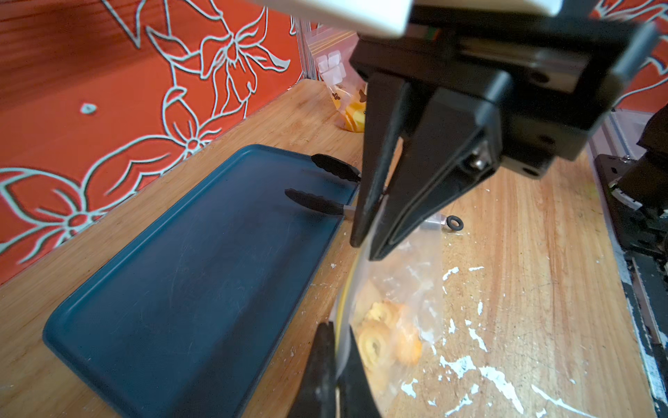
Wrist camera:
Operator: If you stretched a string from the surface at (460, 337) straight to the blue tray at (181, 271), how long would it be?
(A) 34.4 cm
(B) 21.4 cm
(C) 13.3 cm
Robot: A
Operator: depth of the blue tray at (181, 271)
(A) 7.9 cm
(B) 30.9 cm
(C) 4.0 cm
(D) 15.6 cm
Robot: B
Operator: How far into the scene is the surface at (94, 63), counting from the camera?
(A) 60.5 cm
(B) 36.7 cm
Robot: B
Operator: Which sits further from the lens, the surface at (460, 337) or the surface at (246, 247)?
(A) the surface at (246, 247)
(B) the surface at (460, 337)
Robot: A
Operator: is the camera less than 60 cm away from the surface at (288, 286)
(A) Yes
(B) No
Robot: A
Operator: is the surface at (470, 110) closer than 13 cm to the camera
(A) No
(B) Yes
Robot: B
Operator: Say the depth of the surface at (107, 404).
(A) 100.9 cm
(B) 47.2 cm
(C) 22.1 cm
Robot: C
